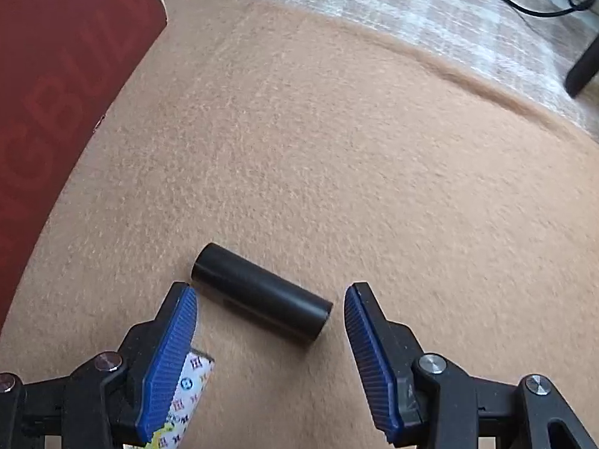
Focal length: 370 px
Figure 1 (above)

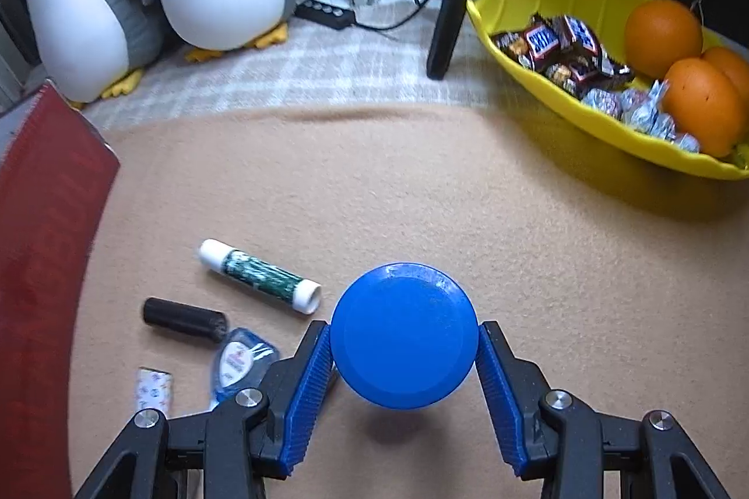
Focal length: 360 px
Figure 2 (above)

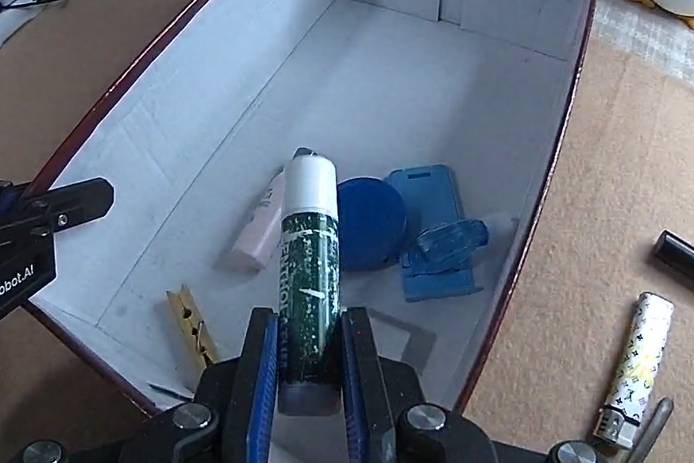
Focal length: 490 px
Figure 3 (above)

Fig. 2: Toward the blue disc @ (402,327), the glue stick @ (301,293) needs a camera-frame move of 46 millimeters to the right, 2 millimeters down and 49 millimeters back.
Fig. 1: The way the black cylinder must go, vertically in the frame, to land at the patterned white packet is down.
